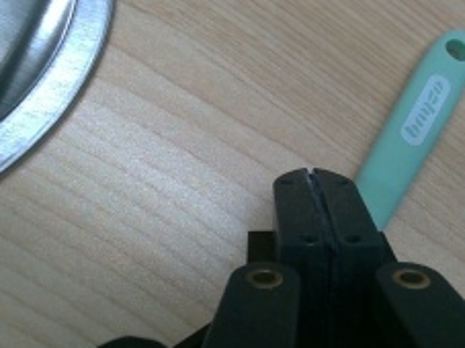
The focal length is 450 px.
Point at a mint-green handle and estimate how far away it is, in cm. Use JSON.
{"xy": [416, 125], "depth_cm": 12.2}
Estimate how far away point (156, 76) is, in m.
0.12
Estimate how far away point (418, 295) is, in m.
0.07
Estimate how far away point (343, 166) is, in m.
0.12
